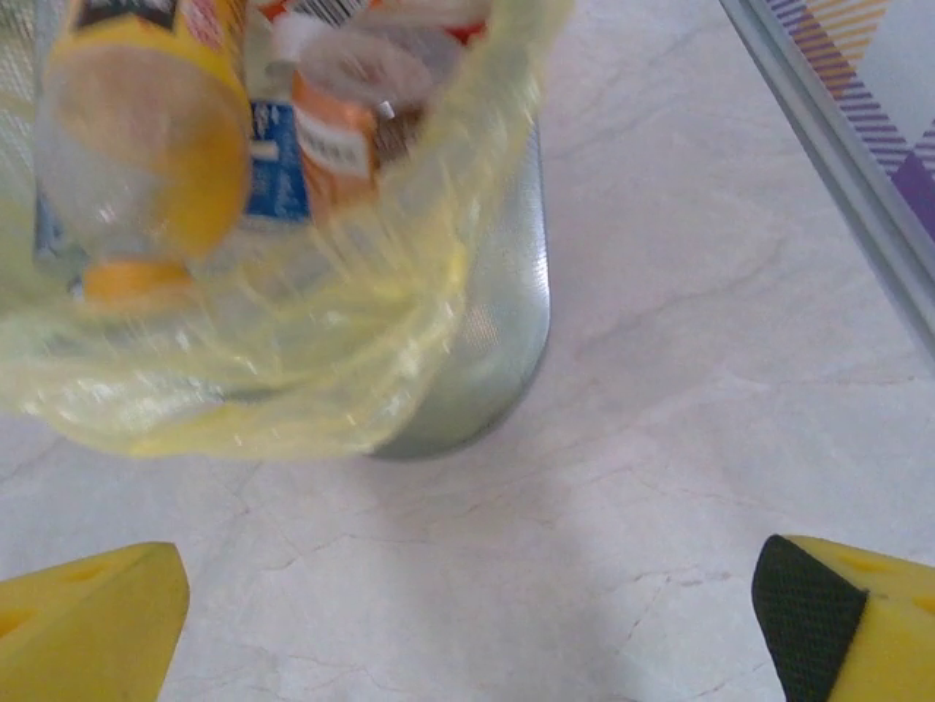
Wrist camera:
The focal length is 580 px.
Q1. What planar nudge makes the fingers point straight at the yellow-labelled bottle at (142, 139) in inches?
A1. Just 3.9 inches to the left and 2.1 inches up.

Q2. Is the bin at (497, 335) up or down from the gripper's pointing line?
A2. In gripper coordinates, pointing straight at the bin at (497, 335) requires the gripper to move down.

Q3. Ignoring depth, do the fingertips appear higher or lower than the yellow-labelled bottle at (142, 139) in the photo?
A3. The fingertips are lower in the photo.

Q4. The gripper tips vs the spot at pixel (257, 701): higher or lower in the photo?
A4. In the photo, the gripper tips appear higher than the spot at pixel (257, 701).

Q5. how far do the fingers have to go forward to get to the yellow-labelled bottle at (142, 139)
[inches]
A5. That'd be 4.5 inches.

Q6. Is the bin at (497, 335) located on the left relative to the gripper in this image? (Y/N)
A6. N

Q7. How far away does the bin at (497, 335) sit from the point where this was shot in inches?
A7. Somewhere near 12.0 inches.

